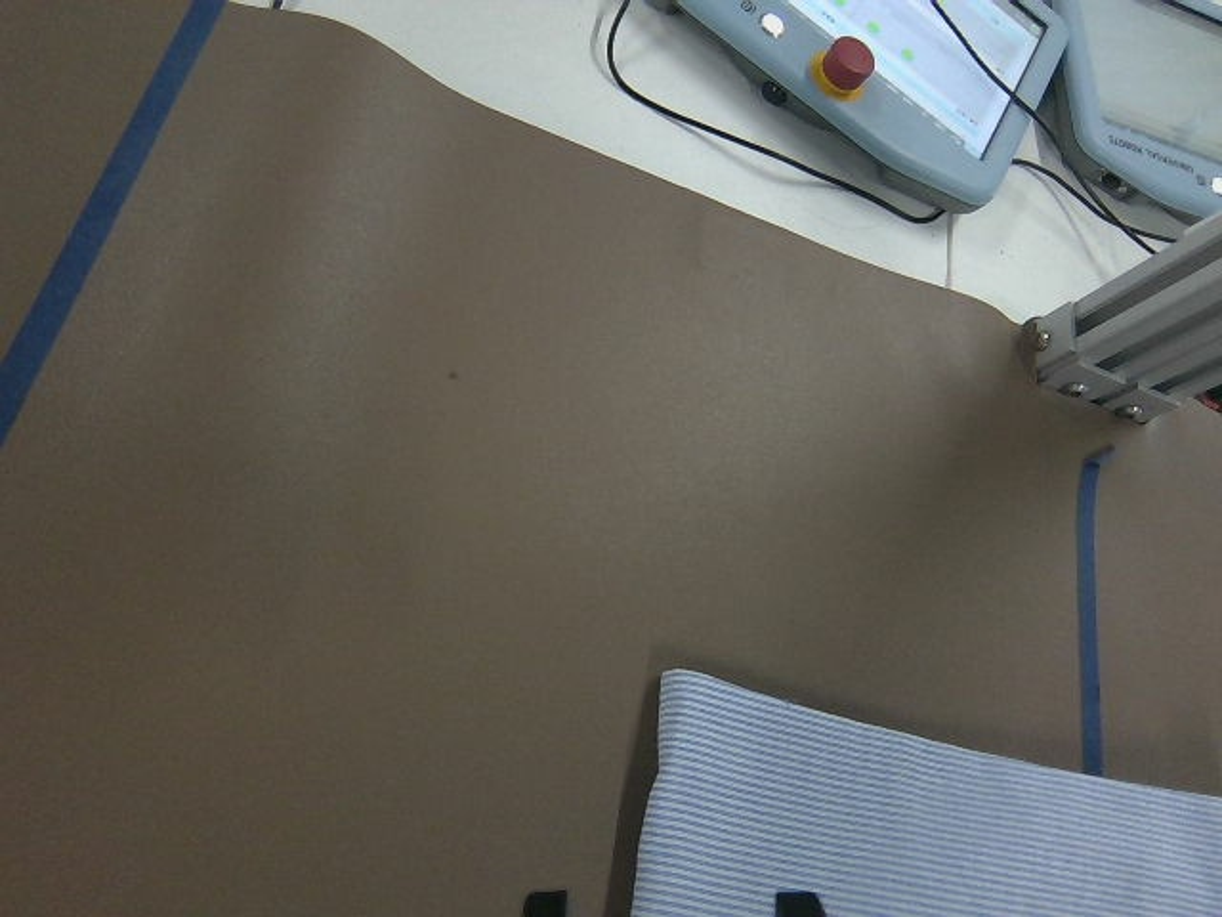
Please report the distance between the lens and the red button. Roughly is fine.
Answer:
roughly 51cm
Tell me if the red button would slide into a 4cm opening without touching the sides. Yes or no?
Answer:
yes
